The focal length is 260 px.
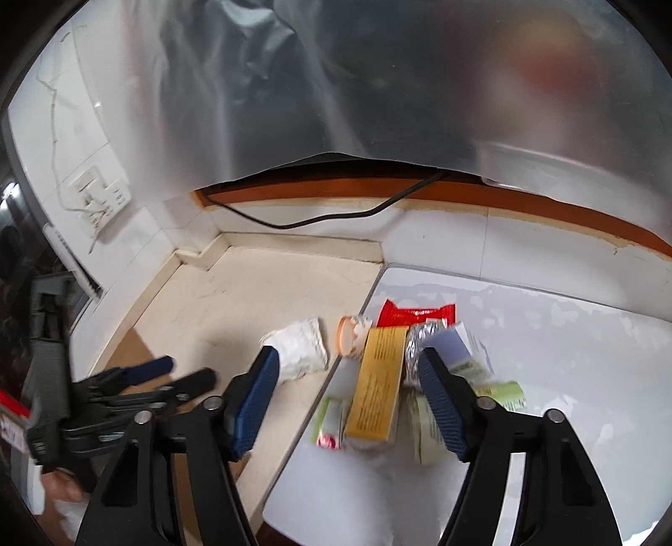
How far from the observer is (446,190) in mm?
264

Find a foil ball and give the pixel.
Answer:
(420, 340)

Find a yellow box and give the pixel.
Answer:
[378, 387]

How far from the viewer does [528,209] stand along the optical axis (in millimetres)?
231

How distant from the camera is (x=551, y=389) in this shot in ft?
0.682

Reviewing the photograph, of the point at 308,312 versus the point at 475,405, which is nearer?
the point at 475,405

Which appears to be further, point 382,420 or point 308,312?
point 308,312

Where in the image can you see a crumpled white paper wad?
(300, 347)

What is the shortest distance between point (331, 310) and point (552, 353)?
12.62 inches

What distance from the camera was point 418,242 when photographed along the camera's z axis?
0.347m

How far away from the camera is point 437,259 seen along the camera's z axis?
1.168 ft

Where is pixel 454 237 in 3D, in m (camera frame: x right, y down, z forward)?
(0.145, -0.061, 0.313)

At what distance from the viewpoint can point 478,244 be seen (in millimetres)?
306

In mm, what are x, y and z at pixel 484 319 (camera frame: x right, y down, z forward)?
(185, 48, 301)

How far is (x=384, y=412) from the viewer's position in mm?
220

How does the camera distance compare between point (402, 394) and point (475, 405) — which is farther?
point (402, 394)

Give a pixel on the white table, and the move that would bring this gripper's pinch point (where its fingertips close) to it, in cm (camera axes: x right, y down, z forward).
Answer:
(546,357), offset (24.9, 5.5, 10.5)

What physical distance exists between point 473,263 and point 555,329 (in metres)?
0.153

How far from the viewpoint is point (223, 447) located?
61 mm

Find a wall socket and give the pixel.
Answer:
(99, 198)

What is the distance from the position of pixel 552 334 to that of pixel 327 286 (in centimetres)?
34.9

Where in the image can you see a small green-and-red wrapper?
[330, 424]

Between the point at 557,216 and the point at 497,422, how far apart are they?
11.00 inches
